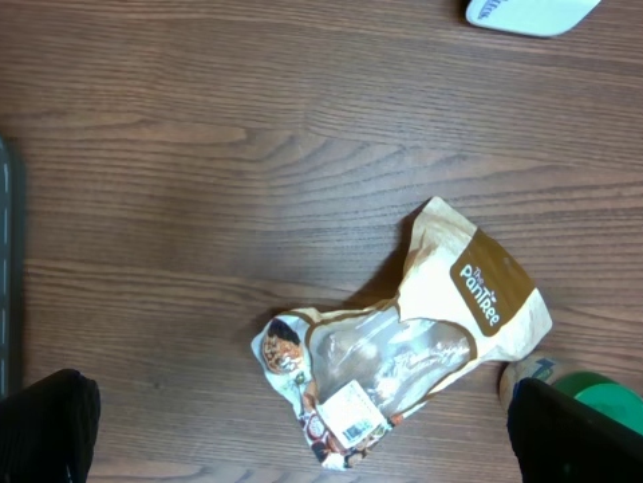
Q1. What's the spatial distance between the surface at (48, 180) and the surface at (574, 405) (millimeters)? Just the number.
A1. 381

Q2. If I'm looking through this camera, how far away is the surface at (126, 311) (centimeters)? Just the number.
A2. 35.0

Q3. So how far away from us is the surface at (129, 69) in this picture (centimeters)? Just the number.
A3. 34.4

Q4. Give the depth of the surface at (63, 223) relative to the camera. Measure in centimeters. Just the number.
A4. 34.3

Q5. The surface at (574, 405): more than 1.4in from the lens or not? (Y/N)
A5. Y

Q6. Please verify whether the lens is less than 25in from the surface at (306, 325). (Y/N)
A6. Y

